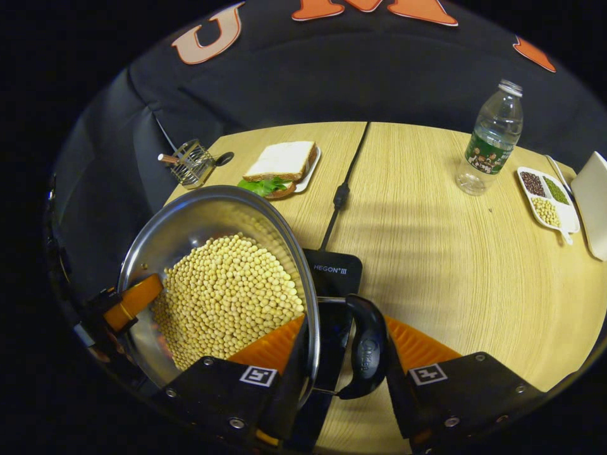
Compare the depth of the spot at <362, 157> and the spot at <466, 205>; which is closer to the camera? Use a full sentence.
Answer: Looking at the spot at <362, 157> and the spot at <466, 205>, what sits nearer the lens is the spot at <466, 205>.
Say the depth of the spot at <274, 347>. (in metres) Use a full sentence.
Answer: From the viewpoint of this photo, the spot at <274, 347> is 0.093 metres away.
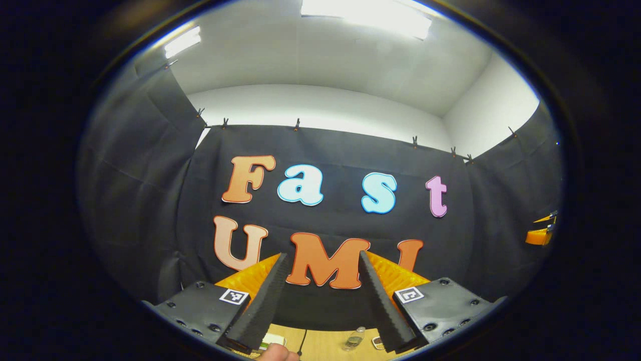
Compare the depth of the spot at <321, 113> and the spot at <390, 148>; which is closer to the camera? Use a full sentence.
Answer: Looking at the spot at <321, 113> and the spot at <390, 148>, what sits nearer the lens is the spot at <390, 148>.
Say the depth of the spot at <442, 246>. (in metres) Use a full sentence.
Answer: From the viewpoint of this photo, the spot at <442, 246> is 0.580 metres away.
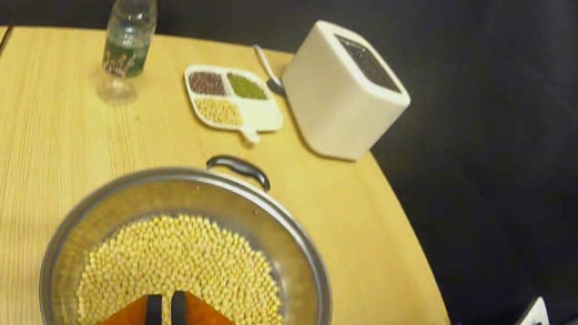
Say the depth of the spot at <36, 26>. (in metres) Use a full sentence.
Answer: From the viewpoint of this photo, the spot at <36, 26> is 0.500 metres away.
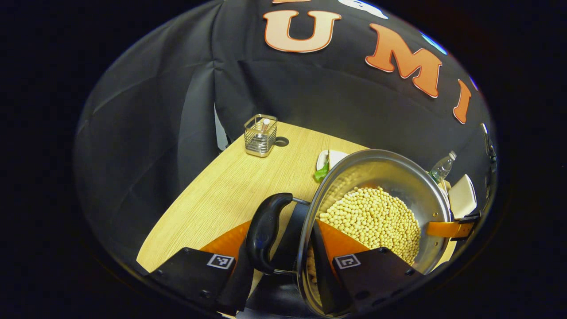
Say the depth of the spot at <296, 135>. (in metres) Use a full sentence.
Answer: From the viewpoint of this photo, the spot at <296, 135> is 0.492 metres away.
